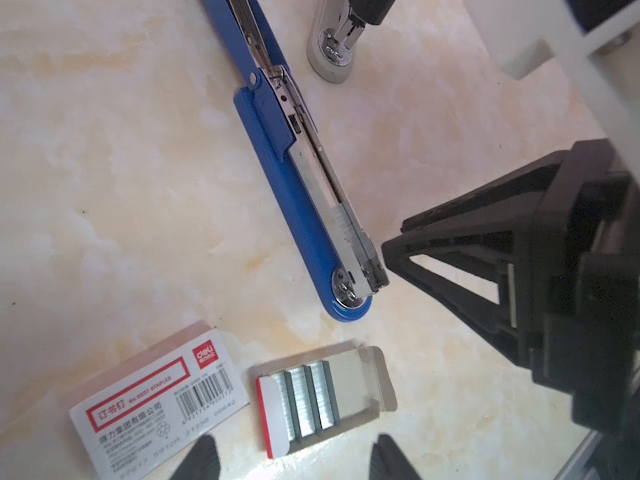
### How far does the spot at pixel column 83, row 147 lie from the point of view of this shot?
6.5 inches

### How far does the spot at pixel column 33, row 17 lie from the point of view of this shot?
6.6 inches

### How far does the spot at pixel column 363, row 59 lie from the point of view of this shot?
11.3 inches

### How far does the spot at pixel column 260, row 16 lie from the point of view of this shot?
8.3 inches

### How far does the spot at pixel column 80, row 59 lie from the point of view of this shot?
6.9 inches

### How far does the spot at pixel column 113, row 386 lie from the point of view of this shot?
5.4 inches

